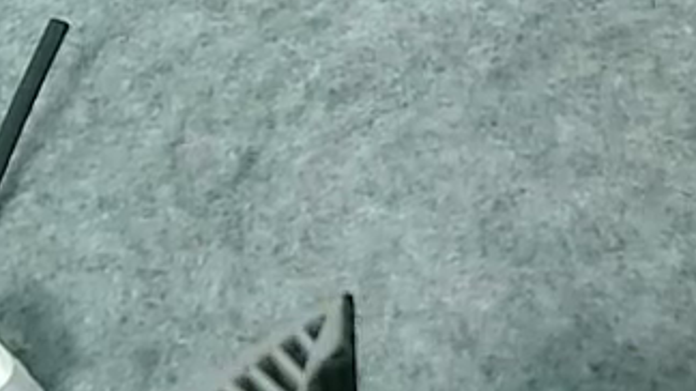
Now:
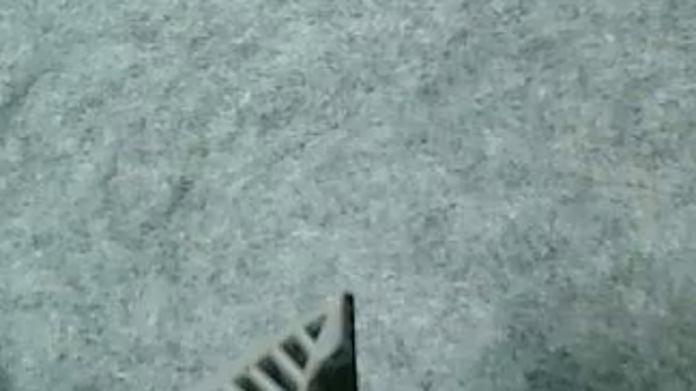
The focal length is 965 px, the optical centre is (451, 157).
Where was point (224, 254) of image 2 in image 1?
[288, 227]
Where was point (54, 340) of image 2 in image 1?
[117, 302]
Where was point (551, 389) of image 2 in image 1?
[615, 381]
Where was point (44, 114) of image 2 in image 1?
[112, 78]
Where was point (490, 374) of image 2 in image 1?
[554, 363]
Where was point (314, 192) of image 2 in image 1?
[381, 169]
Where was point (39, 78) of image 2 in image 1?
[109, 42]
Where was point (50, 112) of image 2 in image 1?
[118, 76]
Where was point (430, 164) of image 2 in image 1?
[500, 147]
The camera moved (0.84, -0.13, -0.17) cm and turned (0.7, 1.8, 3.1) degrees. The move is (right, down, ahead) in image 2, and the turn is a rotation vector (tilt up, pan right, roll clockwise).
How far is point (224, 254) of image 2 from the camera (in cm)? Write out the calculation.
Match in image 1: (288, 227)
Lens distortion: small
Without the rotation = (288, 227) rotated by (-0.7, -1.8, -3.1) degrees = (261, 249)
Parallax in x = 261 − 224 = 37 px
Pixels from centre = 261 − 451 = -190 px
Depth = (focal length × move right − pixels from centre × move ahead) / parallax = (965 × 0.84 − (-190) × (-0.17)) / 37 = (810.6 − 32.3) / 37 = 778.3 / 37 = 21.0 cm
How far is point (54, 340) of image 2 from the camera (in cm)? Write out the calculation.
Match in image 1: (117, 302)
Lens distortion: small
Without the rotation = (117, 302) rotated by (-0.7, -1.8, -3.1) degrees = (91, 335)
Parallax in x = 91 − 54 = 37 px
Pixels from centre = 91 − 451 = -360 px
Depth = (focal length × move right − pixels from centre × move ahead) / parallax = (965 × 0.84 − (-360) × (-0.17)) / 37 = (810.6 − 61.2) / 37 = 749.4 / 37 = 20.3 cm
